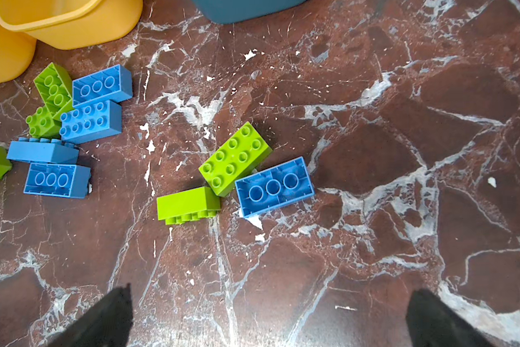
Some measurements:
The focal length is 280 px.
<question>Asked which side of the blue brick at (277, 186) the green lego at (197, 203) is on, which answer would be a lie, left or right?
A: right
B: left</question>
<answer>A</answer>
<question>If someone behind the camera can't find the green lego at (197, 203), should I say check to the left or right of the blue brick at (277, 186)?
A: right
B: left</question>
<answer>B</answer>
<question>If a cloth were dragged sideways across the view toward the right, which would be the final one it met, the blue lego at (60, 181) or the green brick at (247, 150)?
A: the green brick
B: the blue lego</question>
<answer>A</answer>
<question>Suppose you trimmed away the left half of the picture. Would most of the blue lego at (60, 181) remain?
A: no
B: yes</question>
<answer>A</answer>
